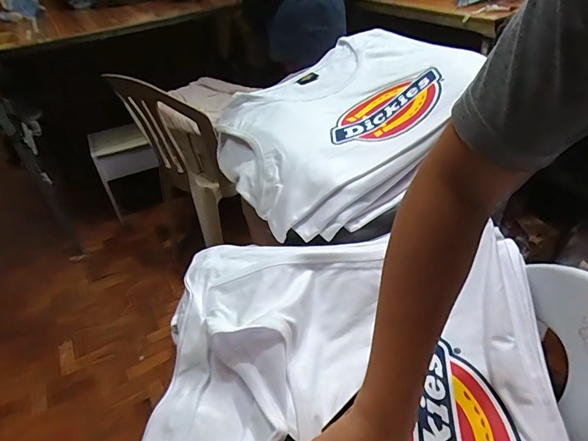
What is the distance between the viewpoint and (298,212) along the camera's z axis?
542mm

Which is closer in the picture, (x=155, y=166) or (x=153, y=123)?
(x=153, y=123)

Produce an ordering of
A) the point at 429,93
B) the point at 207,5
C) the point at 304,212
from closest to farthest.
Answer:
the point at 304,212 → the point at 429,93 → the point at 207,5

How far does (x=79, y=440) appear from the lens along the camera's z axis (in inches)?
42.97

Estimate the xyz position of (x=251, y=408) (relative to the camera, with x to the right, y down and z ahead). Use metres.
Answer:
(-0.041, 0.184, 0.392)

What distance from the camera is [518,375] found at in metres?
0.400

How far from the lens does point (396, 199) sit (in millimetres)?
571

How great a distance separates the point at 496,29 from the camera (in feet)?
3.034

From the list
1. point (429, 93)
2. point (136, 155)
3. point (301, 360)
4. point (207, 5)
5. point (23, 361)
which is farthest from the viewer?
point (136, 155)

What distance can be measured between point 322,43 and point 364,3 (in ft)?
1.326

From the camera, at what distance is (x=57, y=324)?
1.364 meters

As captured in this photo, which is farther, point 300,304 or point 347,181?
point 347,181

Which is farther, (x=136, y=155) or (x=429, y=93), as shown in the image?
(x=136, y=155)

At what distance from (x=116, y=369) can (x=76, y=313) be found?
30.0cm

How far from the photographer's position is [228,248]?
1.764 feet

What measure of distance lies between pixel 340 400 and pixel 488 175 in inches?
10.11

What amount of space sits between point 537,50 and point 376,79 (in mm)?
532

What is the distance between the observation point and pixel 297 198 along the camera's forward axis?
551 mm

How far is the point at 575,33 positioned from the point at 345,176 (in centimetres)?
35.3

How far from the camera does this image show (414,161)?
57.2 centimetres

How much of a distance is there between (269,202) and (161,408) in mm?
292

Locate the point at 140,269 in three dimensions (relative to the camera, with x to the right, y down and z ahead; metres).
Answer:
(-0.615, 0.198, 1.595)

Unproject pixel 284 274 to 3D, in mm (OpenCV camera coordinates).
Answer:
(-11, 62, 459)
